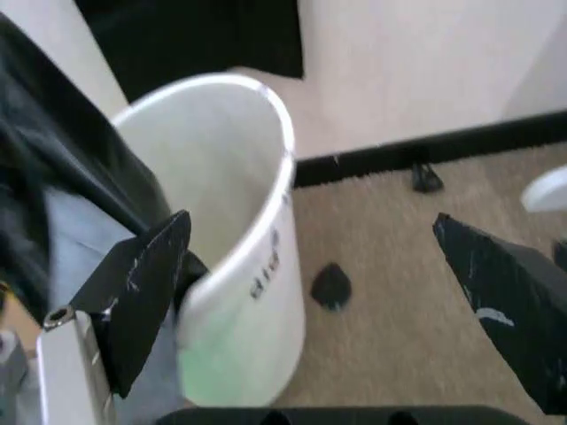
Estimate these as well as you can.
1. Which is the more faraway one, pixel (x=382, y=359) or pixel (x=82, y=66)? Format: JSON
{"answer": "pixel (x=82, y=66)"}
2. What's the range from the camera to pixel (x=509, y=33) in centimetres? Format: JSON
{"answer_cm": 42.7}
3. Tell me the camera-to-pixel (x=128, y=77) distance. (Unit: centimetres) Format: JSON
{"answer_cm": 42.1}
